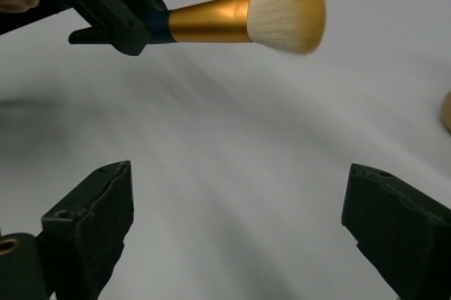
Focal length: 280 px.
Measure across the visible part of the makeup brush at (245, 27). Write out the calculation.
Physical size ≈ 9.5 cm
Endpoints: (147, 27), (324, 27)
Size in the image = 324 - 147 = 177 px
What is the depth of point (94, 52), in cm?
35.6
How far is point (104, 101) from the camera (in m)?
0.29
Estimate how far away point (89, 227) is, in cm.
6.7
